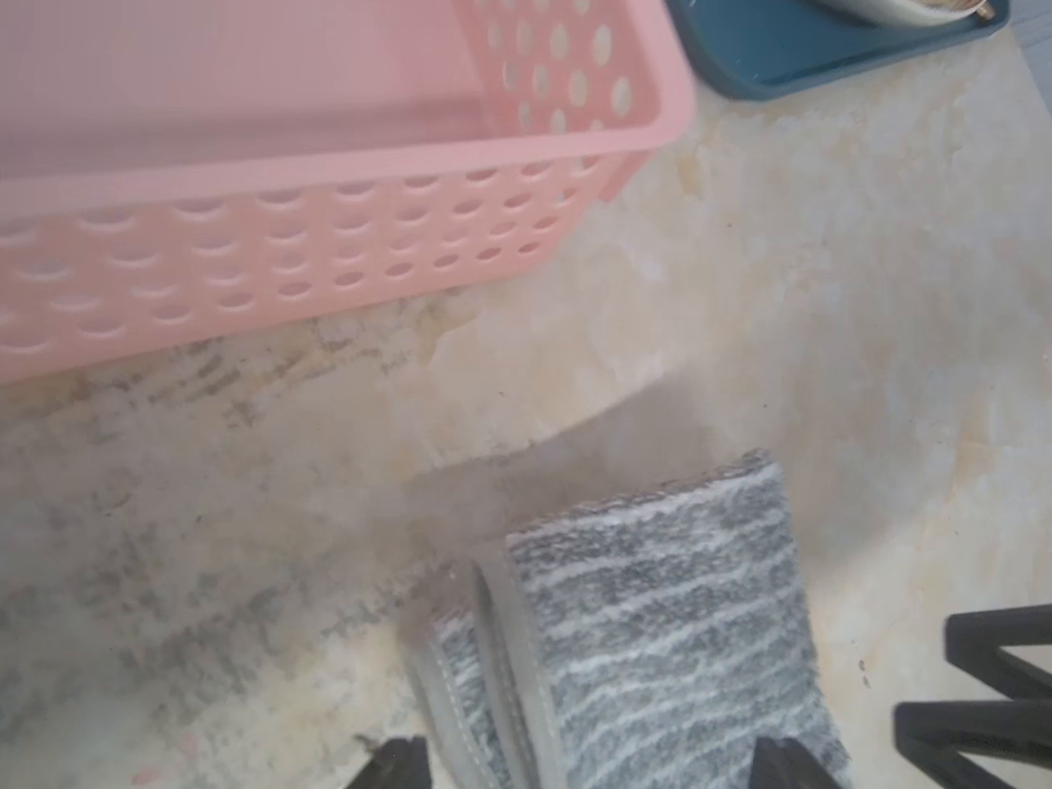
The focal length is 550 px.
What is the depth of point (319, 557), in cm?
16.1
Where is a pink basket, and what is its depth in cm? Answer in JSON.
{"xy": [118, 139], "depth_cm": 15.8}
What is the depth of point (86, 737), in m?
0.134
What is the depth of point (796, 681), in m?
0.189
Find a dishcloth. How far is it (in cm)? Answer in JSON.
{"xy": [608, 649], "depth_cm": 15.7}
